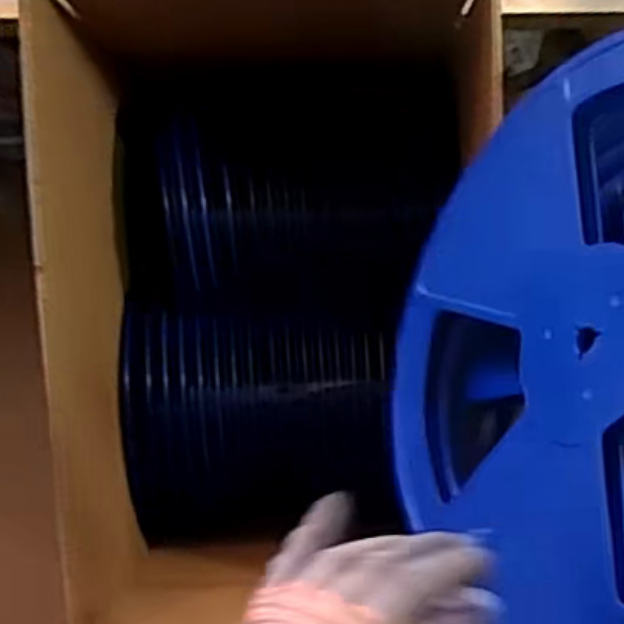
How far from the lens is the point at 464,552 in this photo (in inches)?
14.00

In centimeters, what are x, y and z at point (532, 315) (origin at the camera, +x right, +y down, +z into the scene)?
(12.1, 0.2, 48.8)

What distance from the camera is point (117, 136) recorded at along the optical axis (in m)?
1.01

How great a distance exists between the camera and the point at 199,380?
97.2 cm

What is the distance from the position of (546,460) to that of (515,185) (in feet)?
0.54

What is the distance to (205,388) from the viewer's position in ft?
3.19

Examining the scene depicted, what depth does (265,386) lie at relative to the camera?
3.199ft

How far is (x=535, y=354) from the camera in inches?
18.84

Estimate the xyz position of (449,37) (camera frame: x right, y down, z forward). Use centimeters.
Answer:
(14.1, -26.9, 93.3)

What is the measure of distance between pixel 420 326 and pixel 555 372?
5.09 inches

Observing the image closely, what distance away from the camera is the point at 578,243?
478 mm

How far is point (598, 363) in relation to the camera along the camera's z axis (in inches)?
17.22

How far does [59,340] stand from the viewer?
0.81 metres

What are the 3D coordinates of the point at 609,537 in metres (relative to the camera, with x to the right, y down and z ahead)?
(0.141, 0.107, 0.410)
